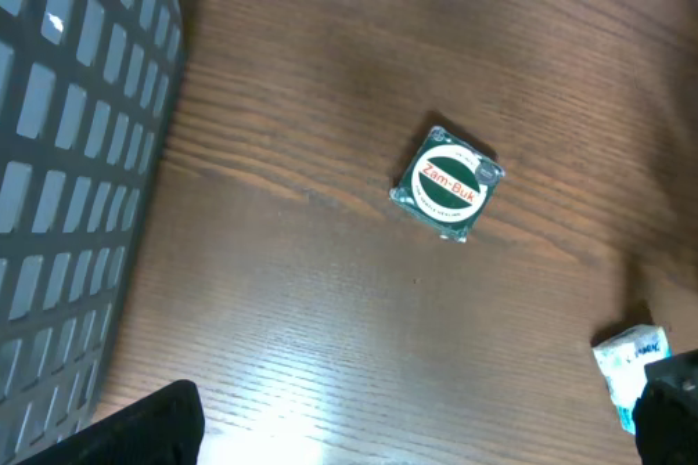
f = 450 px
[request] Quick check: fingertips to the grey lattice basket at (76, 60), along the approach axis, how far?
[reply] Approx. 4.8 in.
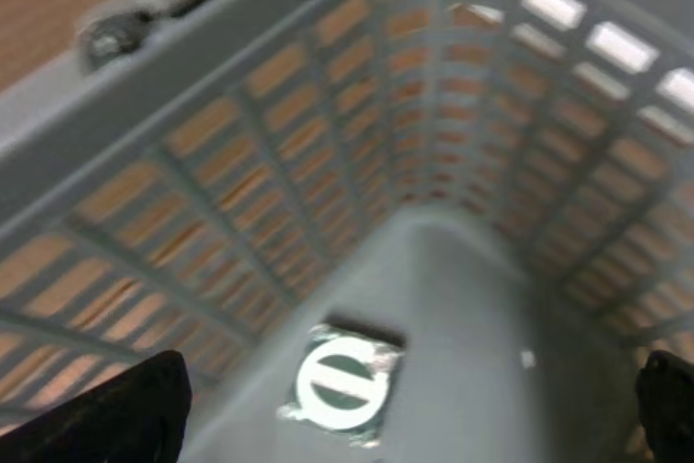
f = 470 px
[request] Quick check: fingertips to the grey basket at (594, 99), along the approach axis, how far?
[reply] Approx. 5.7 in.
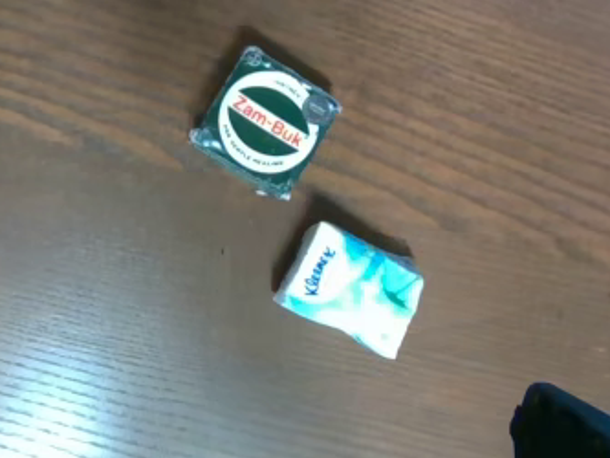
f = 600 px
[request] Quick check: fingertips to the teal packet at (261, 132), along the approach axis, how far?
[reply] Approx. 9.4 in.
